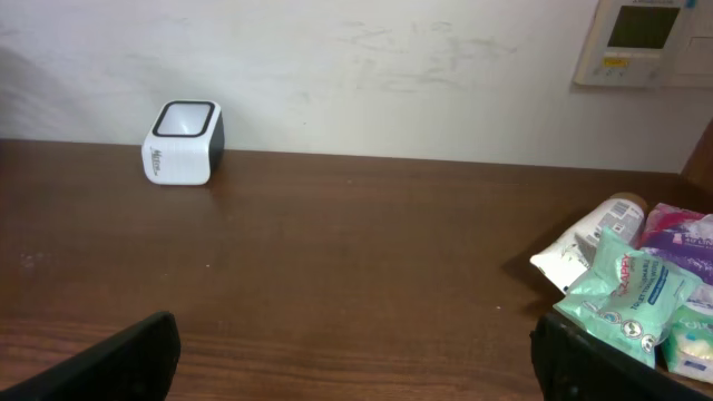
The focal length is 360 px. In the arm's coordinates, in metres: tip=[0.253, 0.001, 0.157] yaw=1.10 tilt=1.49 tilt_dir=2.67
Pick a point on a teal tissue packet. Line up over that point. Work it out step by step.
Teal tissue packet: pixel (622, 301)
Where the gripper would land: below the picture
Offset right in the picture ≈ 0.220 m
Offset up in the picture ≈ 0.147 m
Picture right, in the arm's axes = (cos(yaw), sin(yaw)) = (cos(1.10), sin(1.10)) = (0.454, 0.891)
Picture up, in the arm's axes = (-sin(yaw), cos(yaw)) = (-0.891, 0.454)
Move = offset right × picture right + offset up × picture up = 0.220 × (0.454, 0.891) + 0.147 × (-0.891, 0.454) = (-0.031, 0.263) m
Target = tip + move = (0.253, 0.001) + (-0.031, 0.263) = (0.222, 0.264) m
Length of the move = √((-0.031)² + 0.263²) = 0.265 m
Already lined up (within 0.02 m)? 0.265 ≥ 0.02, so no
